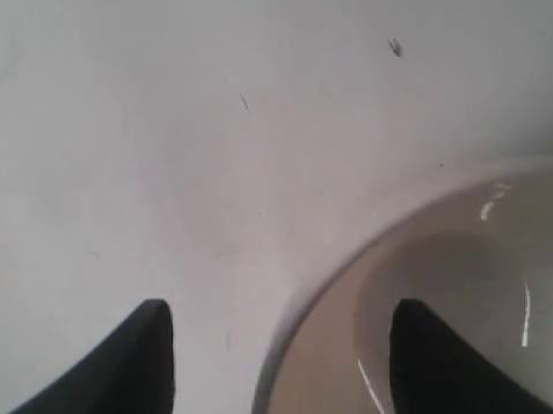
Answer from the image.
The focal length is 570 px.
> distance camera the small white bowl located at <486, 284>
Reply in plain English.
The small white bowl located at <486, 284> sits about 16.2 cm away.
> How much depth separates the spot at <58, 396> from the spot at <7, 400>? Reply in plain English.
Around 7.7 cm, I think.
> 20 cm — is the spot at <19, 326> closer than that to the camera? Yes or no?
Yes
> Is the spot at <391, 223> more than 9 cm from where the picture was taken? Yes or no?
Yes
> What is the distance between the camera and the spot at <12, 146>? Reply in plain English.
Roughly 14.2 cm.
> Guess how far the spot at <350, 225> is from the lens. Reply in plain English.
15.8 cm.
> Work out how far the spot at <78, 331> is from the camera's viewpoint. Reply in plain English.
Estimated at 15.6 cm.
> how far the small white bowl located at <486, 284> from the spot at <19, 326>
Reply in plain English.
I get 12.8 cm.
